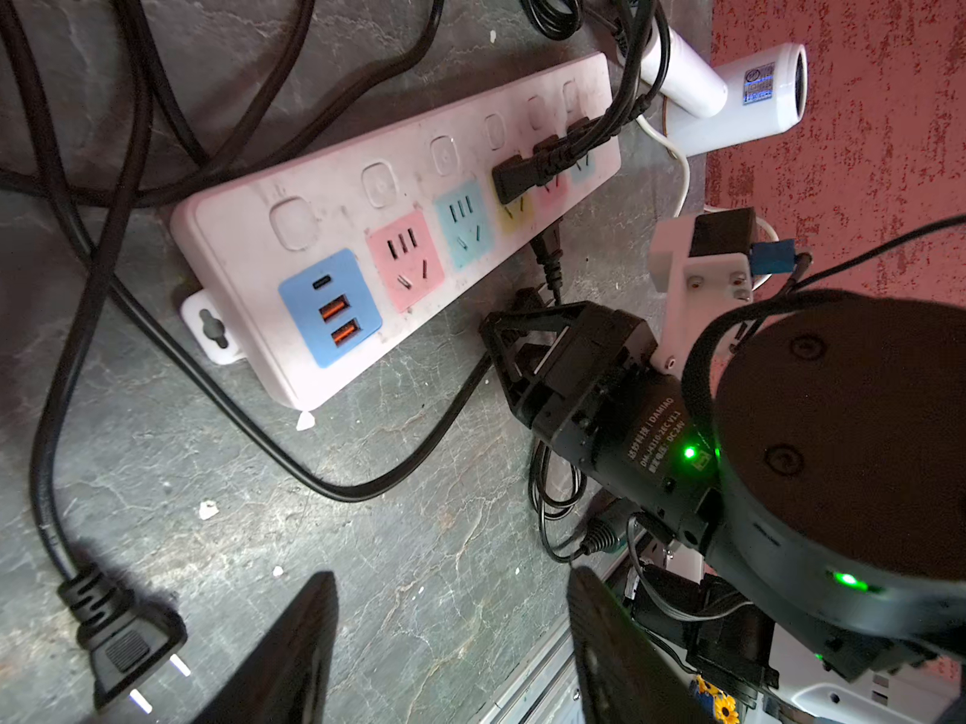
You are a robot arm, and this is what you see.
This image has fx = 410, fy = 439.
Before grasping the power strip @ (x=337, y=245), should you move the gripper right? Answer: No
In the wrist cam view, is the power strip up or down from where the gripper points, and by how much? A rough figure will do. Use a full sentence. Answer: In the eye-in-hand camera, the up/down gap between the gripper's aim and the power strip is 5 cm up.
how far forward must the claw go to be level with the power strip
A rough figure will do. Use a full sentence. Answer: The power strip lies ahead of the gripper tips, along the gripper axis, by 10 cm.
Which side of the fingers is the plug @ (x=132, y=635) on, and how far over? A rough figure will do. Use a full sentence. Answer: To line the gripper up with the plug @ (x=132, y=635), it needs to move 11 cm to the left.
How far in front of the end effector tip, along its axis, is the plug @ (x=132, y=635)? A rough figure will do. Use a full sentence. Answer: Along where the gripper points, the separation between its tips and the plug @ (x=132, y=635) is 2 cm.
